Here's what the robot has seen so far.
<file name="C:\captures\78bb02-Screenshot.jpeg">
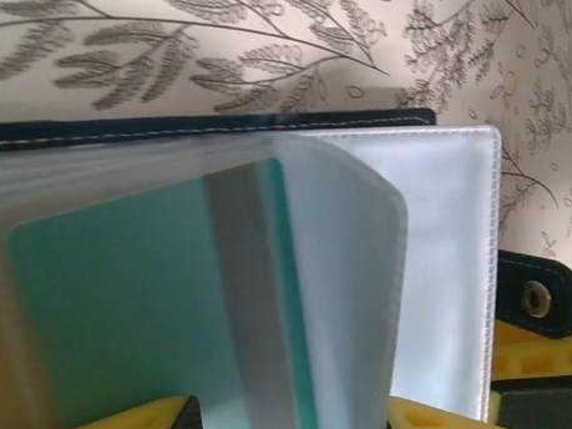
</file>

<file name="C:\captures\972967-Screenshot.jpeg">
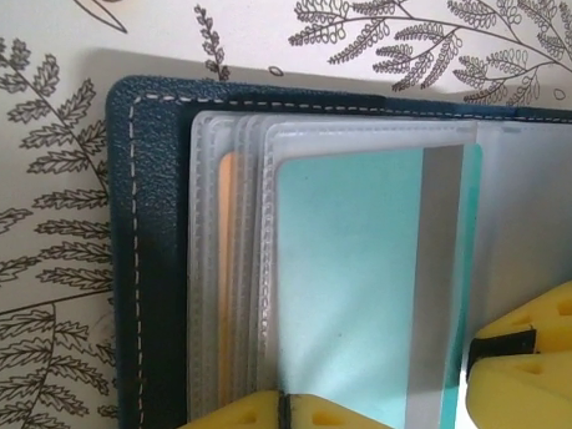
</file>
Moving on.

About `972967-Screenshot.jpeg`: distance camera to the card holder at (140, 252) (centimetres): 8.0
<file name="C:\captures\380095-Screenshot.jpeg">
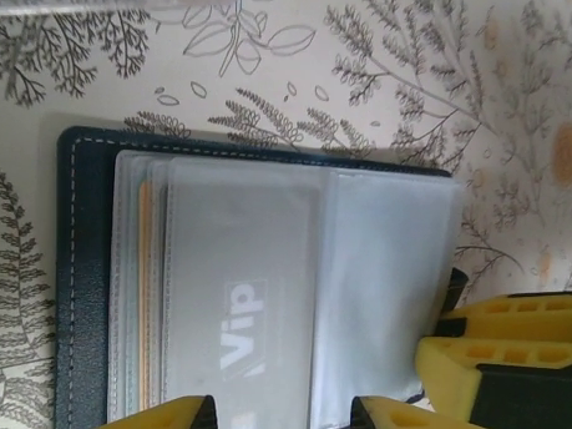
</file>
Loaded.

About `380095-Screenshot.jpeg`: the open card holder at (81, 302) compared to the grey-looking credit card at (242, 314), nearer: open card holder
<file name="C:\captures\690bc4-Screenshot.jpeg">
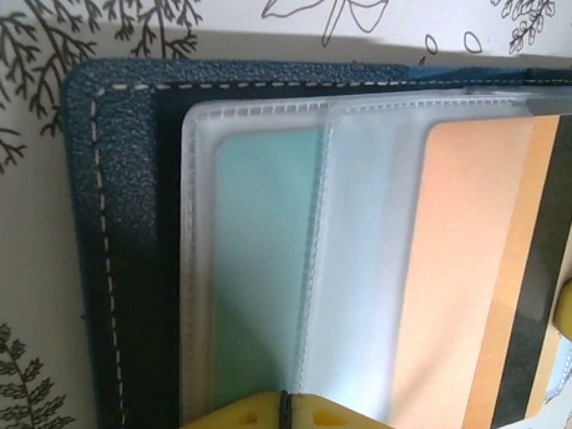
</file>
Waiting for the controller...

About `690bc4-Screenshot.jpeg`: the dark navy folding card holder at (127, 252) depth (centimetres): 6.8
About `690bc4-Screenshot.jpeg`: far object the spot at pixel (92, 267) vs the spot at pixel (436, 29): spot at pixel (436, 29)
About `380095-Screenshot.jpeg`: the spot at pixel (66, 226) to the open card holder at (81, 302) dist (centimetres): 1.9
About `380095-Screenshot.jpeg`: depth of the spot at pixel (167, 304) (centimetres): 12.9
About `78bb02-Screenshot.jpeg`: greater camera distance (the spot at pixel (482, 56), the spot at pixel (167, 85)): spot at pixel (482, 56)
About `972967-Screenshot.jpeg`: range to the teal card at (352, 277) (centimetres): 9.7
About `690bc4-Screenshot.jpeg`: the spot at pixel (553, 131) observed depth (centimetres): 10.7
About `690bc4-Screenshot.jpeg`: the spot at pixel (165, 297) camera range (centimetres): 7.2
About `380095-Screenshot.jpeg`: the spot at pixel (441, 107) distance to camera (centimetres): 21.4
